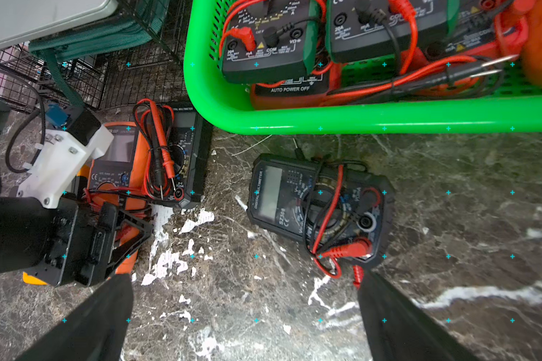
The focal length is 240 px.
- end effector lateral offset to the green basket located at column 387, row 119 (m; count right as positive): 0.082
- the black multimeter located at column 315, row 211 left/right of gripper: right
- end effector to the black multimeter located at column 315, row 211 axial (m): 0.090
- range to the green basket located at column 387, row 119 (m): 0.140
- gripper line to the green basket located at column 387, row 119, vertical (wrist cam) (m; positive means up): 0.040
